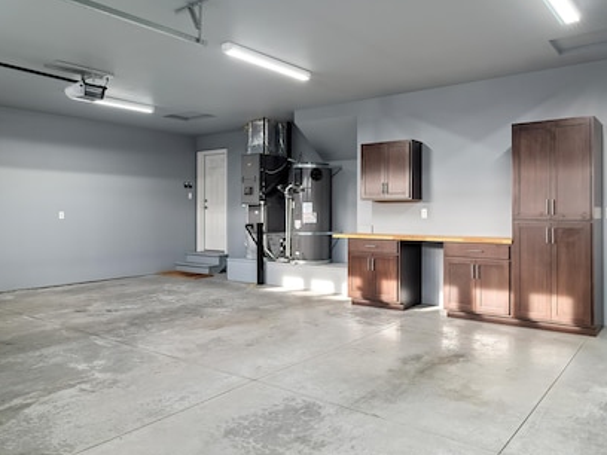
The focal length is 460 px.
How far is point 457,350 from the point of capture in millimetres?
4076

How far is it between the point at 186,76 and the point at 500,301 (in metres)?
4.54

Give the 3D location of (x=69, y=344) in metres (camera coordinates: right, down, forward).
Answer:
(-2.22, 1.10, 4.53)

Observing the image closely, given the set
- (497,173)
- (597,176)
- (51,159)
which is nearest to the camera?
(597,176)

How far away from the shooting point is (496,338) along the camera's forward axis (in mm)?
4443

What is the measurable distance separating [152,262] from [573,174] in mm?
7776

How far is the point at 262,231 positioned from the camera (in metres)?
8.03

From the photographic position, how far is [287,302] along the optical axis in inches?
252

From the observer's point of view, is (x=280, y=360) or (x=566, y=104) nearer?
(x=280, y=360)

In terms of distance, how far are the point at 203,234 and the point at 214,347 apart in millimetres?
6133

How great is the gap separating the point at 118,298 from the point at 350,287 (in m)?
3.42

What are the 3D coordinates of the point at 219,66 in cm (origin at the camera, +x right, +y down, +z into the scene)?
(-95, -185, 520)

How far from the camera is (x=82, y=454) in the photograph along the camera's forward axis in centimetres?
249

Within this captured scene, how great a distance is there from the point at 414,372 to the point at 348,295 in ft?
8.71

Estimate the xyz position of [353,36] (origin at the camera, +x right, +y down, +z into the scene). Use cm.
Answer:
(48, -182, 424)

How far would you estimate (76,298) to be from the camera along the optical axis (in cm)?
695

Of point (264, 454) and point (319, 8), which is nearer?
point (264, 454)

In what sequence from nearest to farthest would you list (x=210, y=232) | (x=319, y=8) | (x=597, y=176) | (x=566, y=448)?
(x=566, y=448)
(x=319, y=8)
(x=597, y=176)
(x=210, y=232)

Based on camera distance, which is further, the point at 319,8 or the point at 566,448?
the point at 319,8

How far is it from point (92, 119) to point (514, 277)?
748 centimetres

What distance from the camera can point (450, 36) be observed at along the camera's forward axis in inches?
164

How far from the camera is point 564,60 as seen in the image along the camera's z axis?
4.73 m

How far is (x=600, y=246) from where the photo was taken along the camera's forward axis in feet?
15.6
